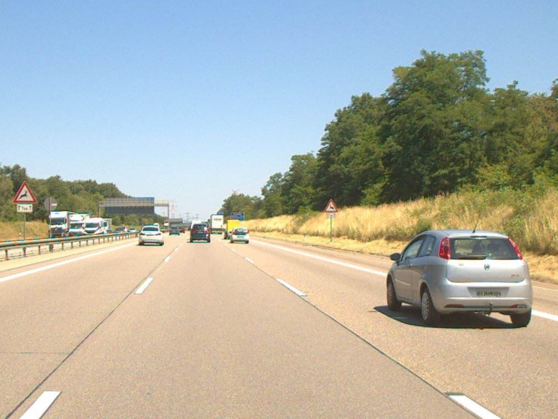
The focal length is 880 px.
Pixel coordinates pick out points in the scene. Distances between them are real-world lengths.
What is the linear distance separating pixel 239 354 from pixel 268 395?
8.37 ft

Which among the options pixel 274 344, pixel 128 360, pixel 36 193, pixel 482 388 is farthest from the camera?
pixel 36 193

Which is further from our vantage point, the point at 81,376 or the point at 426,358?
the point at 426,358

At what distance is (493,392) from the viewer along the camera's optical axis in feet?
27.1

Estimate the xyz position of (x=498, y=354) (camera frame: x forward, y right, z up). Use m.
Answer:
(10.89, 2.64, -1.67)

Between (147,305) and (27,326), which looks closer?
(27,326)

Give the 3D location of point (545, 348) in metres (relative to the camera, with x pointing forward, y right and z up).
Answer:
(11.35, 3.34, -1.67)

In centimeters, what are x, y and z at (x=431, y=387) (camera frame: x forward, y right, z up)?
(854, 145, -162)

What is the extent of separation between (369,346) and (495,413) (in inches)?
156

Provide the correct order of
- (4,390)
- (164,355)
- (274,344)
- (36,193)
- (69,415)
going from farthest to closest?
(36,193)
(274,344)
(164,355)
(4,390)
(69,415)

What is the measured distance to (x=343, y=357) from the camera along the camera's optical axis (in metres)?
10.4

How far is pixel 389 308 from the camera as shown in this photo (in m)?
16.9

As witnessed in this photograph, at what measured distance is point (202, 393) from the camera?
795cm

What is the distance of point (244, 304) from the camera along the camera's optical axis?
17.2 meters

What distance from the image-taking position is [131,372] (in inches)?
356

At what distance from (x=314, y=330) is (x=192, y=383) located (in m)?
4.76

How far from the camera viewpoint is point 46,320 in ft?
45.4

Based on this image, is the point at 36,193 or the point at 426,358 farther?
the point at 36,193

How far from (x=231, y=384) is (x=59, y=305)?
8.61m

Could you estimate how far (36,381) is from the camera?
848 centimetres

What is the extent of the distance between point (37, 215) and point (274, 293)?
24867 mm

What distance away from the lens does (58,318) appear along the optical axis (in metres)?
14.0

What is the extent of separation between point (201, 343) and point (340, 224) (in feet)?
211
